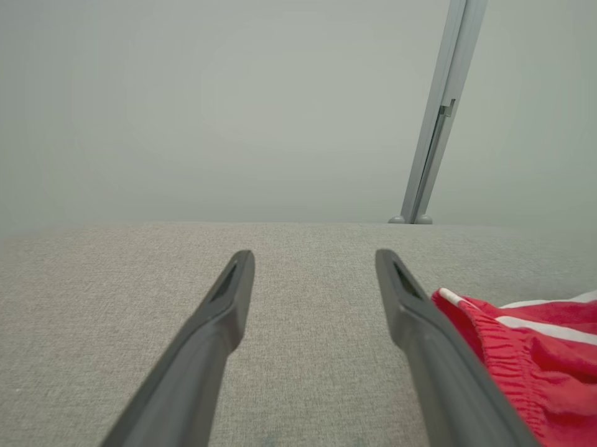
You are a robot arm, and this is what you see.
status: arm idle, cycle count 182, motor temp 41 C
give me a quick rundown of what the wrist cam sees The gripper's two dark fingers are open over a plain, grey-beige textured surface. A crumpled red fabric item with white stripes lies at the lower right. Behind the surface there's a pale blank backdrop with a silvery metal post toward the right.
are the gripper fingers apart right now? Yes, the two fingers are apart.
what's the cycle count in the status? The cycle count is 182.
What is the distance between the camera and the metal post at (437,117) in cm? 62.4
